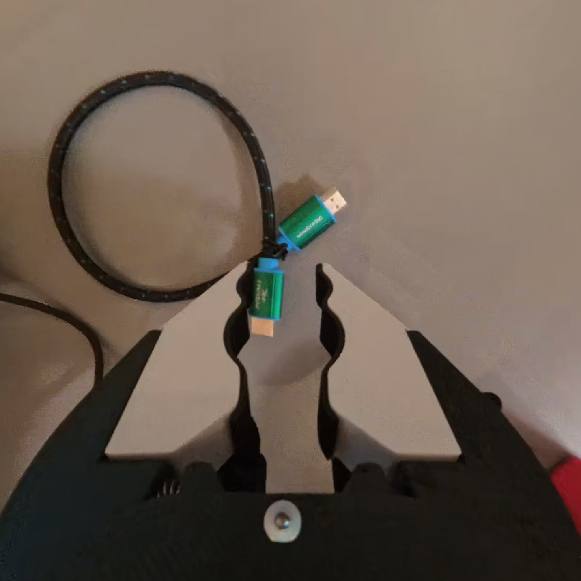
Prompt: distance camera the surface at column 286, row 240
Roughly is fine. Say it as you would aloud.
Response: Seven inches

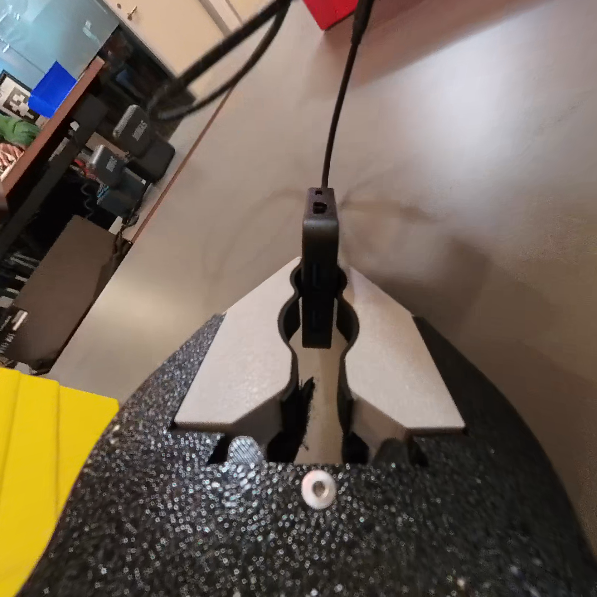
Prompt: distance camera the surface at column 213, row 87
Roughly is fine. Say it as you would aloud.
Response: Twenty-two inches

